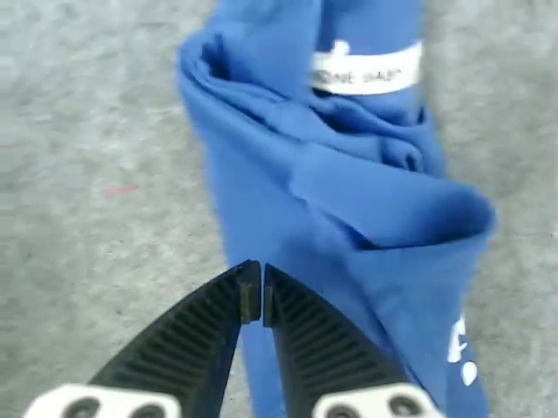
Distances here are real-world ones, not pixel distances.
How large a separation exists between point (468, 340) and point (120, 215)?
0.166 m

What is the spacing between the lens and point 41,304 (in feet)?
0.560

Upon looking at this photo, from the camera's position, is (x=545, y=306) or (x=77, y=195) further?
(x=545, y=306)

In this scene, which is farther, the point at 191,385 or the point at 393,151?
the point at 393,151

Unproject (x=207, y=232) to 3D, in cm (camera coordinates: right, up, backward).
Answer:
(-3.3, -0.9, -16.2)

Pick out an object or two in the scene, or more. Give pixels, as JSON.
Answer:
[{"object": "blue shirt", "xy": [366, 199]}]

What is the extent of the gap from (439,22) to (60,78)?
13.2cm

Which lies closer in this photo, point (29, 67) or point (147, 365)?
point (147, 365)

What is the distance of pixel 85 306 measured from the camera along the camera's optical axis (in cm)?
17.3

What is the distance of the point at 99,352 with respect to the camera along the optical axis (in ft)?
0.599

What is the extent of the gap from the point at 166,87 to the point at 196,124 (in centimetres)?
1.7

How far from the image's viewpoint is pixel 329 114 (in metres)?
0.132

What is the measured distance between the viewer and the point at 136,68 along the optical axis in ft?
0.449

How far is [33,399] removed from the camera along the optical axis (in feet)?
0.619

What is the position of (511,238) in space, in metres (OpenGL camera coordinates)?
(0.095, -0.012, -0.168)

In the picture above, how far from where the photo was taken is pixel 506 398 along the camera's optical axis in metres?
0.203

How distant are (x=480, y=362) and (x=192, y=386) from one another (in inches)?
6.46

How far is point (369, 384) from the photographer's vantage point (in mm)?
82
